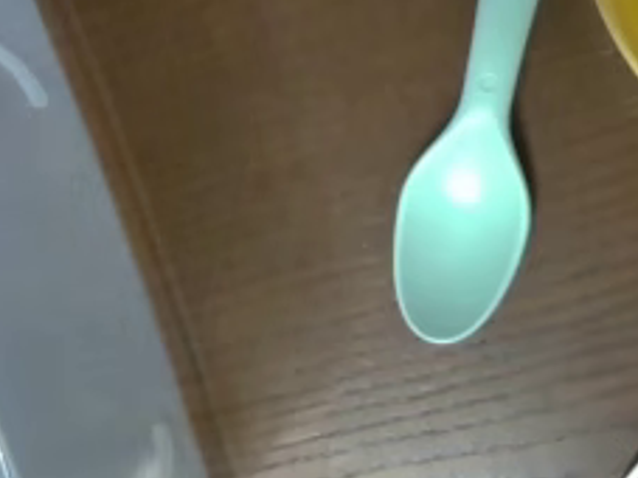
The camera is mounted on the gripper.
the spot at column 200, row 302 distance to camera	257 millimetres
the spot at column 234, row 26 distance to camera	246 millimetres
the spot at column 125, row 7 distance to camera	254 millimetres
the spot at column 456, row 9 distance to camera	229 millimetres
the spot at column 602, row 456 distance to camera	229 millimetres
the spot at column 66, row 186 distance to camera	253 millimetres
